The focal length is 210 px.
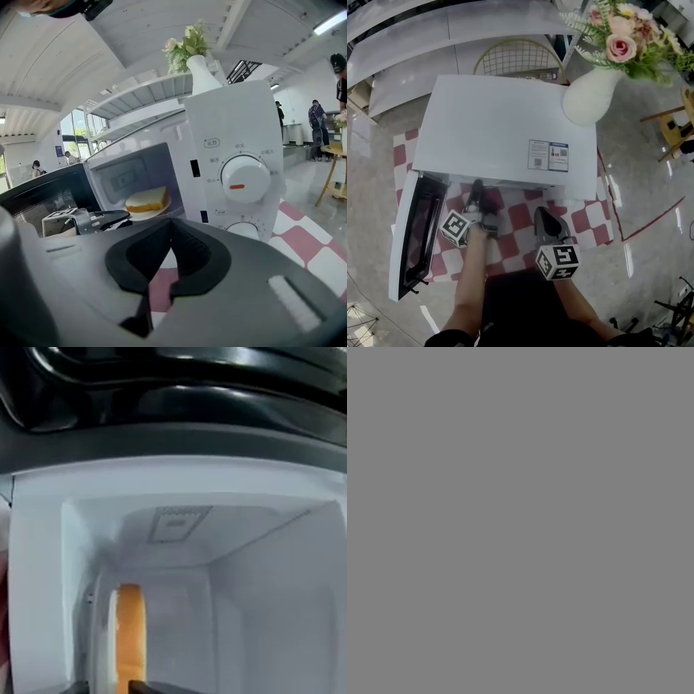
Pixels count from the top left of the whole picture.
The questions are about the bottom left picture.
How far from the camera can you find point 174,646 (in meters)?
0.308

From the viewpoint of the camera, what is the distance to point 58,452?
8.9 cm

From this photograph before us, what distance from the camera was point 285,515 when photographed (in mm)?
172

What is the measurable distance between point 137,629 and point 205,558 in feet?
0.769

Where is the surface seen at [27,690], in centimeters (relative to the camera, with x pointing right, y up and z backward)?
(-6.2, -7.3, -6.0)

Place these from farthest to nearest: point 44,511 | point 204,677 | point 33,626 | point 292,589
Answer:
point 204,677
point 292,589
point 44,511
point 33,626

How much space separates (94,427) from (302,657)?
8.19 inches

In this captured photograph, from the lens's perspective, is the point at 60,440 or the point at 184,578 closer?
the point at 60,440

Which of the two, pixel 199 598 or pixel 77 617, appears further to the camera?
pixel 199 598

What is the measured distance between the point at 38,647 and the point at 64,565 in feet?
0.134

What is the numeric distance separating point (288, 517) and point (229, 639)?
210 mm

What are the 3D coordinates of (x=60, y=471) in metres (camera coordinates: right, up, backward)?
(-0.055, 0.027, -0.102)

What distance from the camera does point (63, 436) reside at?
0.082 m

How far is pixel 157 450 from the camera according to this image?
0.335 feet

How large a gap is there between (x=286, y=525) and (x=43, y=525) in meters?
0.184

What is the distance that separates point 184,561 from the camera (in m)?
0.342

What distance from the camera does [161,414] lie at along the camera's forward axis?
86 mm

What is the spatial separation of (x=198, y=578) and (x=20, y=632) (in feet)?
1.019

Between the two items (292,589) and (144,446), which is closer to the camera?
(144,446)

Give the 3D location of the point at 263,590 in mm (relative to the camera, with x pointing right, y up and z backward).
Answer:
(97, -69, -217)

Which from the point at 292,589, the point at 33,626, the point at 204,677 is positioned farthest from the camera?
the point at 204,677

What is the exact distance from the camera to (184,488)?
0.116m

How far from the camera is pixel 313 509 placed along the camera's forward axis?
156 millimetres
